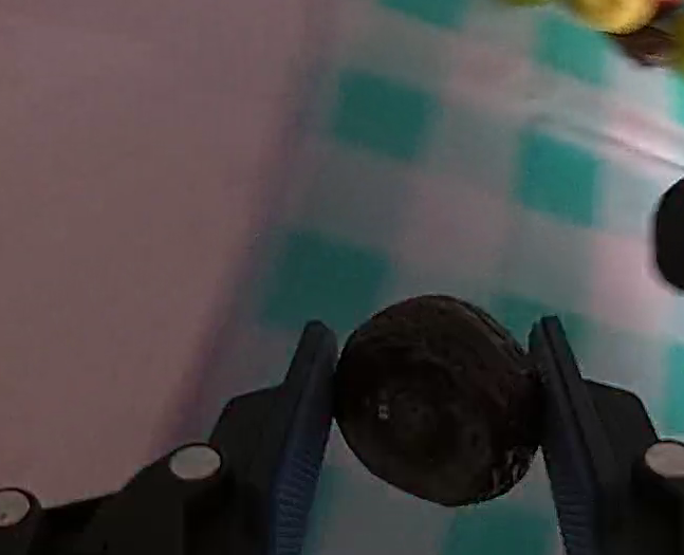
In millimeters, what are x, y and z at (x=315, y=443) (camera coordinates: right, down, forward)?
(-4, 24, 94)

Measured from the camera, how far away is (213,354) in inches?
12.24

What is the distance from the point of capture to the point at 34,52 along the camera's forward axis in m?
0.347

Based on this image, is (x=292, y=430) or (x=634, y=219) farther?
(x=634, y=219)

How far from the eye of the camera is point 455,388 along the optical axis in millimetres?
96

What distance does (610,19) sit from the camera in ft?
1.339

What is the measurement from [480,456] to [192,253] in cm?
25.1

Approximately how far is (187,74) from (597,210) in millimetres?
260

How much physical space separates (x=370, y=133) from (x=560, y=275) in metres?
0.137

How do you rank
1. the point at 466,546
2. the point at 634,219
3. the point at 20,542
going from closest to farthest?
the point at 20,542 < the point at 466,546 < the point at 634,219

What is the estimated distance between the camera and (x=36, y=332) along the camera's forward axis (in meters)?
0.299

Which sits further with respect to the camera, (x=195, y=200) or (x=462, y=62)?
(x=462, y=62)

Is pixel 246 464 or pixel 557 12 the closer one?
pixel 246 464

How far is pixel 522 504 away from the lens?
0.309 metres

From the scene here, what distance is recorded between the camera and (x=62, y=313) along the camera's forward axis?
0.997 ft

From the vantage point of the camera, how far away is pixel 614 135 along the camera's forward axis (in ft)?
1.319

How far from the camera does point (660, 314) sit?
1.176ft

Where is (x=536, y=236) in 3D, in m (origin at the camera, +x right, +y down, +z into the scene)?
(0.112, -0.023, 0.364)

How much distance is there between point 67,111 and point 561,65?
324 mm

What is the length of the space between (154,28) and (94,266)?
139 mm

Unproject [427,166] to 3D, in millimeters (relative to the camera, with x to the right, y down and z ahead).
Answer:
(49, -64, 368)

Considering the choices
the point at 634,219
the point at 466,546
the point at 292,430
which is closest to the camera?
the point at 292,430

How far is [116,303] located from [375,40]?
0.227m
